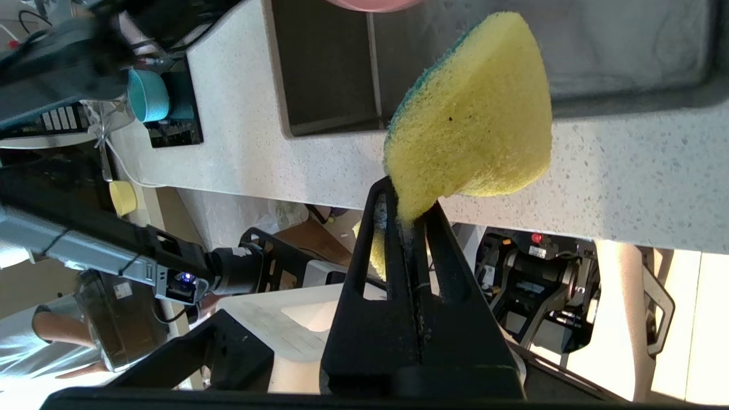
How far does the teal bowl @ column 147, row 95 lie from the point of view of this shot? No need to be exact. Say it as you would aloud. Seventy-nine centimetres
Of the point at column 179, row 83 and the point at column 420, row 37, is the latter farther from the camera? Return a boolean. False
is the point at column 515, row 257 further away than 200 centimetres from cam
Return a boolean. False
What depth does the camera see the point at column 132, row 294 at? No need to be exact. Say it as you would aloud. One hundred twenty-six centimetres
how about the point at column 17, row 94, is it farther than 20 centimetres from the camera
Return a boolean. True
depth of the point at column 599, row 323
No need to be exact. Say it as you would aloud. Ninety-two centimetres
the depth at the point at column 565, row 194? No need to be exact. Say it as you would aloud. Thirty-one centimetres
